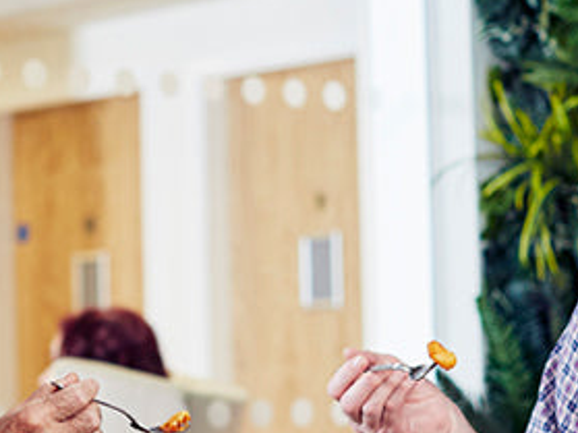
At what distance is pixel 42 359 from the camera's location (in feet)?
15.3

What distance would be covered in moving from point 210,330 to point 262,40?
27.9 inches

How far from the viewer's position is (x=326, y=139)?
191 inches

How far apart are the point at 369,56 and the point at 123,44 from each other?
1.92 feet

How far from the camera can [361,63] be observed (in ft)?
15.7

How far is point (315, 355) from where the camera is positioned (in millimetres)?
4878

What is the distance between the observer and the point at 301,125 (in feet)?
15.9

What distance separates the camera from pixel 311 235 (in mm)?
4863

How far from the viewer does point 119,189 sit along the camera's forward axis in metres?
4.72

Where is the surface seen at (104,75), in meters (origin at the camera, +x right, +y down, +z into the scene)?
(-0.44, -0.34, 4.72)

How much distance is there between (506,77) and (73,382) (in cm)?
261

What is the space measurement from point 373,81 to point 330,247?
46 cm

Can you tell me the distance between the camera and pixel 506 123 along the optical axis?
4424 millimetres

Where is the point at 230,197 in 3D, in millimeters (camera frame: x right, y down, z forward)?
(-141, -45, 4807)

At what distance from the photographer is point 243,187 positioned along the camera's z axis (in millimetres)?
4825

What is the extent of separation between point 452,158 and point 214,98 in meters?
0.64

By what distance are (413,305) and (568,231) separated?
0.44m

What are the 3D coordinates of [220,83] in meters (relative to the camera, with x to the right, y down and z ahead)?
(-0.17, -0.32, 4.78)
